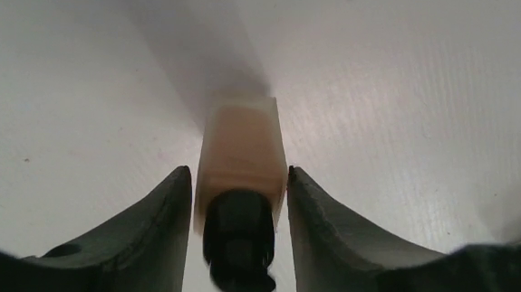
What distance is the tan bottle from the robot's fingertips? 13 mm
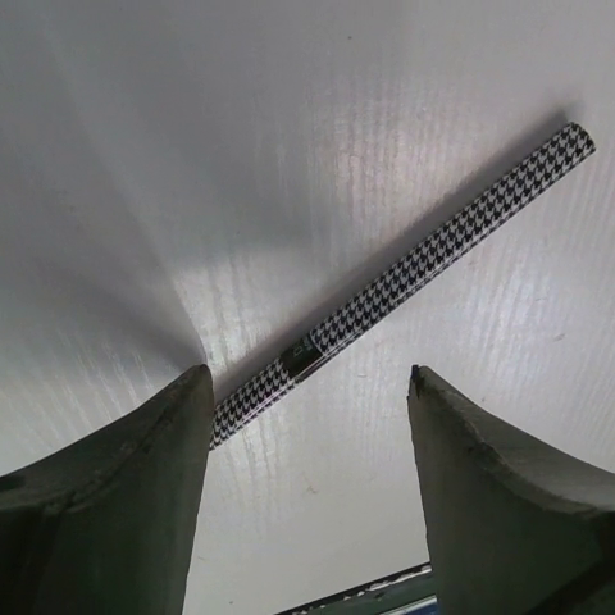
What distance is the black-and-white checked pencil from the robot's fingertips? 88 mm
